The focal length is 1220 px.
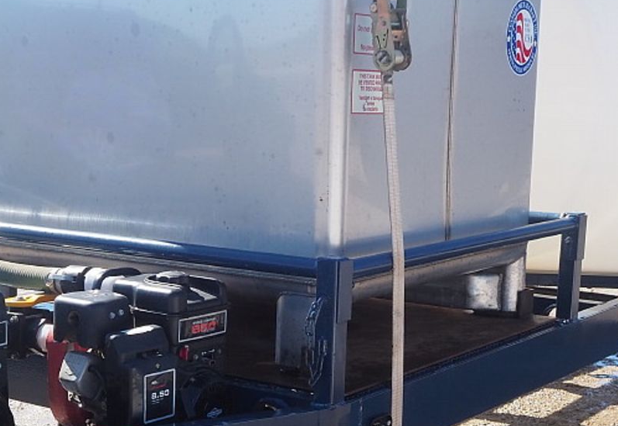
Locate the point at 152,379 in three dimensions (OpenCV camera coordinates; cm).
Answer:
(-40, 42, 306)

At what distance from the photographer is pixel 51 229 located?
3971 millimetres

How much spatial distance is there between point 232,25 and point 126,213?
0.72m

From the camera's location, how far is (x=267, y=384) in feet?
11.2

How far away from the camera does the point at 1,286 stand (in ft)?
13.8

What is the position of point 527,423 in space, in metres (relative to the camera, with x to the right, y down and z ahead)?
(1.09, 1.06, 6.18)

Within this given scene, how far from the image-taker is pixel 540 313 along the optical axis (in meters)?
4.90

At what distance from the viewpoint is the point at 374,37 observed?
3.23 m

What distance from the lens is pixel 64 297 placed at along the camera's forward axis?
310cm

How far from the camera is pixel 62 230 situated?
3954 millimetres

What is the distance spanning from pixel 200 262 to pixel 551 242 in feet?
8.22

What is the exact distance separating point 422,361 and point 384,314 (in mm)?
920

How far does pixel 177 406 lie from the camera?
3170 millimetres

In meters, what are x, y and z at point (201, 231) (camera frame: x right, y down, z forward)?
(-0.32, 0.06, 3.65)

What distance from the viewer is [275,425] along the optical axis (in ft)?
10.2
